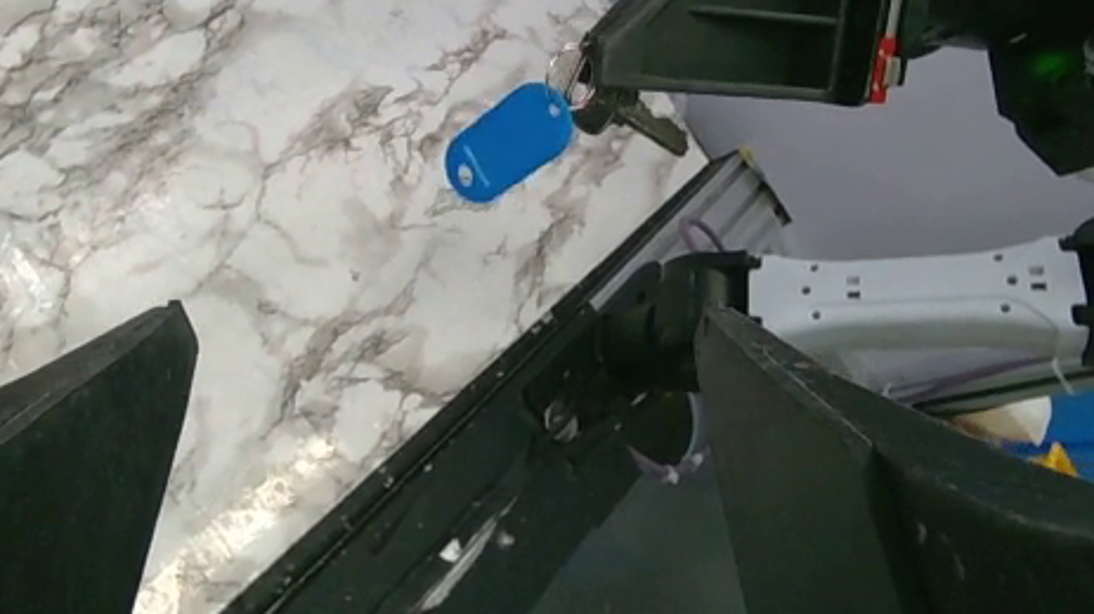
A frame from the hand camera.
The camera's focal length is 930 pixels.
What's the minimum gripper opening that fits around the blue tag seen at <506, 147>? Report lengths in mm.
22 mm

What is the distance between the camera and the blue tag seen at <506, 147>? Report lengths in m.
0.263 m

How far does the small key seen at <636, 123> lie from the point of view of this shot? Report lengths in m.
0.274 m

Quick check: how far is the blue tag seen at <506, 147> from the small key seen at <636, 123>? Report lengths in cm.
4.1 cm

